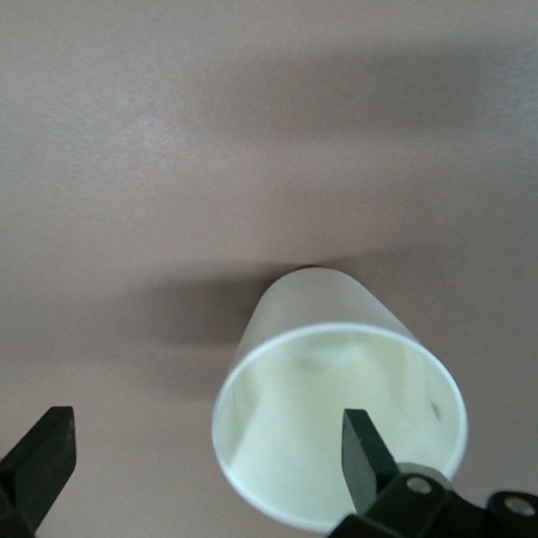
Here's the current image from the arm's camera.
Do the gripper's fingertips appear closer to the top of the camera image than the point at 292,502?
Yes.
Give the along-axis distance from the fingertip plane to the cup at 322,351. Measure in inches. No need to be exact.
2 in or so.
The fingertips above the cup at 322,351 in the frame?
No.
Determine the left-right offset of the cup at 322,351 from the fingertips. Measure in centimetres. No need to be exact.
About 5 cm right.
